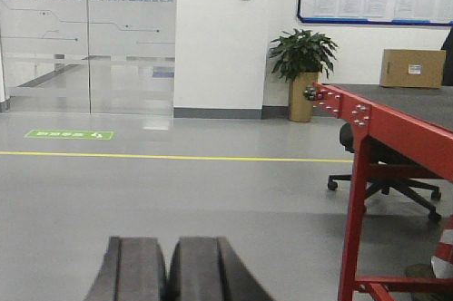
Measured from the camera, the tan cardboard box is 6.0 ft away.
Side to side, the width of the tan cardboard box is about 0.5 ft.
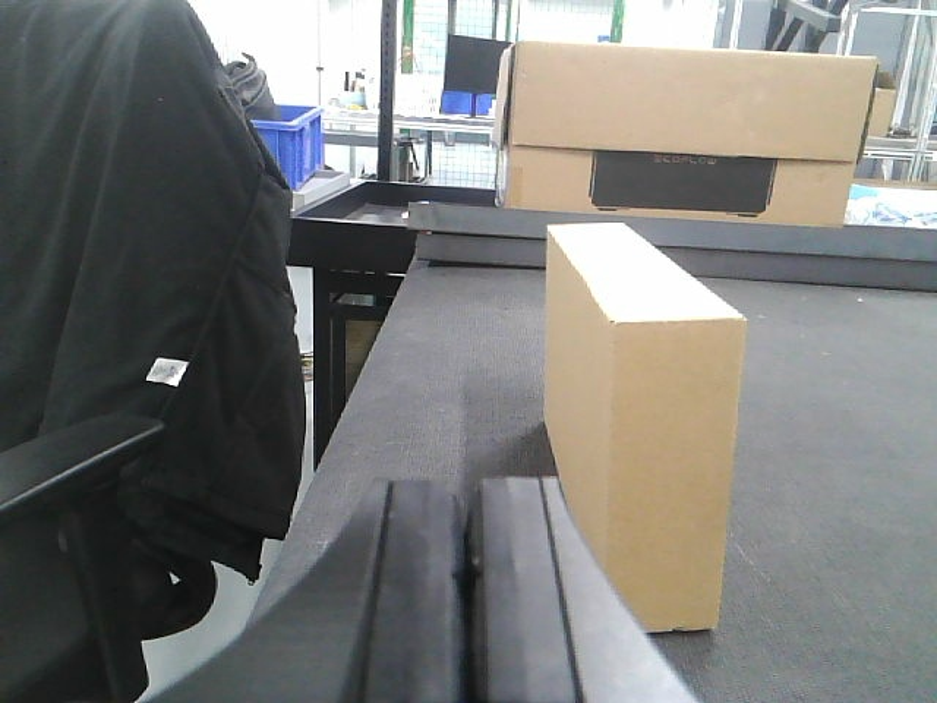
Measured from the camera, the package at (x=665, y=132) is 3.1 ft away.
Side to side, the width of the package at (x=665, y=132) is about 0.7 ft.
